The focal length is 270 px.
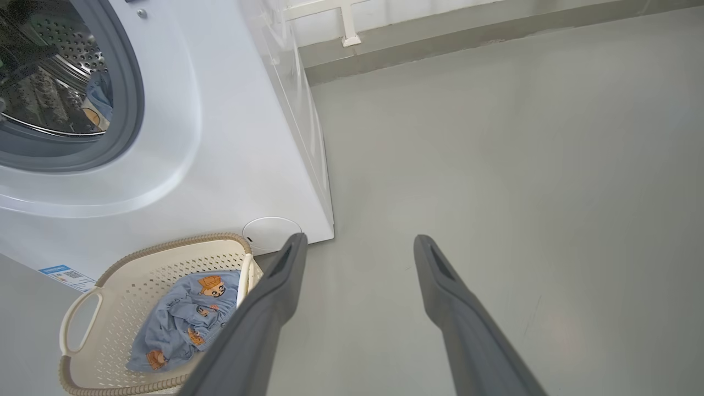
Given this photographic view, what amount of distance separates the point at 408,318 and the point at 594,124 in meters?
0.649

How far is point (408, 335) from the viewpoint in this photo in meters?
0.422

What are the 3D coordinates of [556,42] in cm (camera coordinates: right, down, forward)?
(72.9, -54.8, 92.2)

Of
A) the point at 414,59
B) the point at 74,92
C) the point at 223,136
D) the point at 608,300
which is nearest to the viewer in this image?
the point at 223,136

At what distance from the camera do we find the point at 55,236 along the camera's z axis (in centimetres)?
42.9

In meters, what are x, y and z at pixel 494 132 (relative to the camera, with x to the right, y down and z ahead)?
(0.363, -0.162, 0.680)

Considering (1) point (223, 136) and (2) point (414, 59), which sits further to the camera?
(2) point (414, 59)

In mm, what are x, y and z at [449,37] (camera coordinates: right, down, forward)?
(364, -588, 985)

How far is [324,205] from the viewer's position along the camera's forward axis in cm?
49.1

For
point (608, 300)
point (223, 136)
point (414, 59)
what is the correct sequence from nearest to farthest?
point (223, 136), point (608, 300), point (414, 59)

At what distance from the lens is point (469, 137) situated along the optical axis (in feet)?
2.253

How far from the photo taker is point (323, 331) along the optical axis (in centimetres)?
45.3

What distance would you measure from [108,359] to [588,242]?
0.817 m

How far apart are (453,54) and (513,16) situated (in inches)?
10.82

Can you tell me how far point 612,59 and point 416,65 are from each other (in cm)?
60.4

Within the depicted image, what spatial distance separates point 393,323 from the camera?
0.439 metres

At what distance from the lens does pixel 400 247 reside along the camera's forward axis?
52.4 centimetres

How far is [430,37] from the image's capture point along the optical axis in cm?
99.2

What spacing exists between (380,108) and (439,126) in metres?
0.201

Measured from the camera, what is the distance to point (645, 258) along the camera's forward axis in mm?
417

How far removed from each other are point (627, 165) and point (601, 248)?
0.232 m

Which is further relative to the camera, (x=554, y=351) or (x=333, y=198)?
(x=333, y=198)

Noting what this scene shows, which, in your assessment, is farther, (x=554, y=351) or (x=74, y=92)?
(x=74, y=92)
